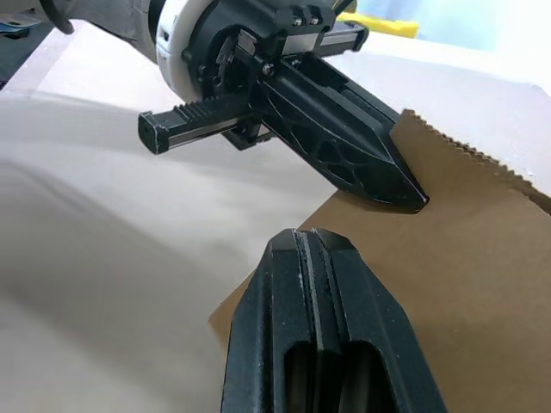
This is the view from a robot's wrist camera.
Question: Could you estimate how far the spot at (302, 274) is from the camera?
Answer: 0.069 meters.

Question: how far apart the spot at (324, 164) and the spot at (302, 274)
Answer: 0.070 meters.

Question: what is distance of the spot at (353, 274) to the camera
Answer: 0.069 meters.

